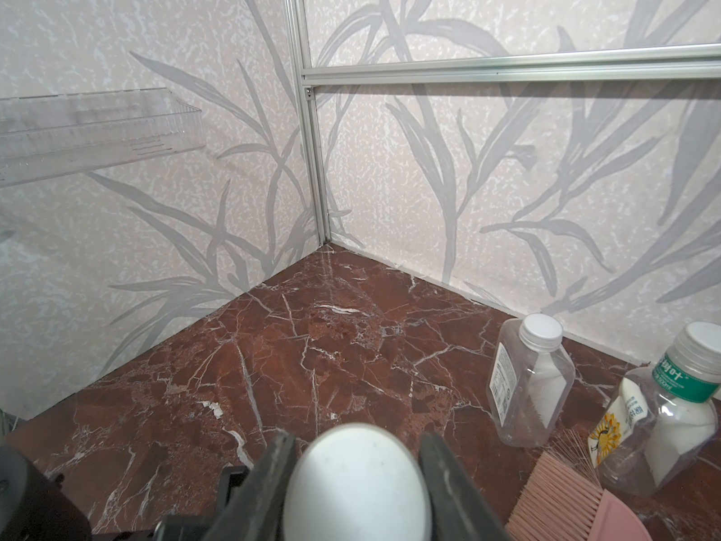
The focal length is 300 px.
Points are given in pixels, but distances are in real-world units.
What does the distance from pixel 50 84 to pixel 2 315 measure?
0.338 m

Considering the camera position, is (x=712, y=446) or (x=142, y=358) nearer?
(x=712, y=446)

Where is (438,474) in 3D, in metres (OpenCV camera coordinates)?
(0.019, 0.047, 0.075)

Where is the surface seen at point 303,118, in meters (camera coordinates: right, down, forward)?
(-0.142, -0.348, 0.746)

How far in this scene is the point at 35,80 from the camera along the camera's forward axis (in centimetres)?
42.2

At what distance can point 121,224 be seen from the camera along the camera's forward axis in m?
0.546

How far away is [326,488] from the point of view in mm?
77

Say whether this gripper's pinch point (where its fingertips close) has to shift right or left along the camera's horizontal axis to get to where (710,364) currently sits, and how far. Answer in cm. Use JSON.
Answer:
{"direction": "right", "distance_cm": 29.6}

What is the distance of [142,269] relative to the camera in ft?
1.943

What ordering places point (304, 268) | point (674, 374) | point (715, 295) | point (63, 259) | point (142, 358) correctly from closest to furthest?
point (674, 374) → point (715, 295) → point (63, 259) → point (142, 358) → point (304, 268)

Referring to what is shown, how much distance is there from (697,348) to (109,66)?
2.634 feet

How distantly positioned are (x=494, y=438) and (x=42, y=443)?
65.1 centimetres

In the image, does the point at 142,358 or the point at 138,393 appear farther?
the point at 142,358

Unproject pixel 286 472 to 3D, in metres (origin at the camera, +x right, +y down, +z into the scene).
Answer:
(-0.020, 0.050, 0.080)

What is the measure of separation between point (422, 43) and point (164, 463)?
2.393 feet

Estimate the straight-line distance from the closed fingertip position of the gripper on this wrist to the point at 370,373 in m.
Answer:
0.422

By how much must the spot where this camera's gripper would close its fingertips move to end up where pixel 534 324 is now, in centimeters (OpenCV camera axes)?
(19.5, 0.5, 24.8)

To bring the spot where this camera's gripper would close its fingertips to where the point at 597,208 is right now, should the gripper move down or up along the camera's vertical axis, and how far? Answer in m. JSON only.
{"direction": "up", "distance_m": 0.141}

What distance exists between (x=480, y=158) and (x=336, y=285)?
0.382 m

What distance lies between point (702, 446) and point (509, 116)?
0.446m

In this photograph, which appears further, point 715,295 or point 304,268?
point 304,268

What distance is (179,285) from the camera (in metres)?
0.655

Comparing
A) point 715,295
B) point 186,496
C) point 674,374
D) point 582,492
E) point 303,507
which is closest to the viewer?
point 303,507

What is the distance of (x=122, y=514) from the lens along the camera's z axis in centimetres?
36.0

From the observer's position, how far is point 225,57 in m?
0.591

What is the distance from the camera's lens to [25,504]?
0.121 meters

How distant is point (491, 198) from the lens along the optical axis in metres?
0.572
